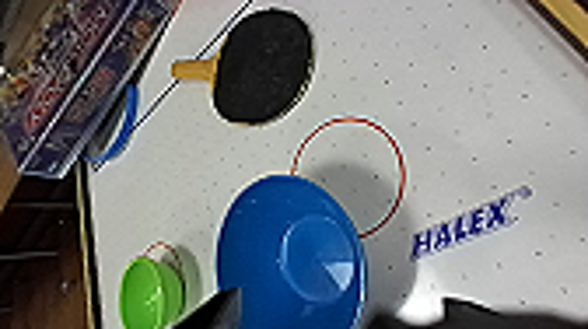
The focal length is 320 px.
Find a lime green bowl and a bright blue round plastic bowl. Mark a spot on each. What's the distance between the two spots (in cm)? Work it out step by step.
Lime green bowl: at (152, 292), depth ≈ 46.7 cm
Bright blue round plastic bowl: at (292, 257), depth ≈ 33.6 cm
Offset across the image ≈ 22.6 cm
Depth offset = 46.7 - 33.6 = 13.1 cm
Total distance = sqrt(offset across the image^2 + depth offset^2) = sqrt(22.6^2 + 13.1^2) = 26.1 cm
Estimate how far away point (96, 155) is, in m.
0.650
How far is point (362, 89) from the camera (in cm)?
31.1
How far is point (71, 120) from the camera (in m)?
0.565
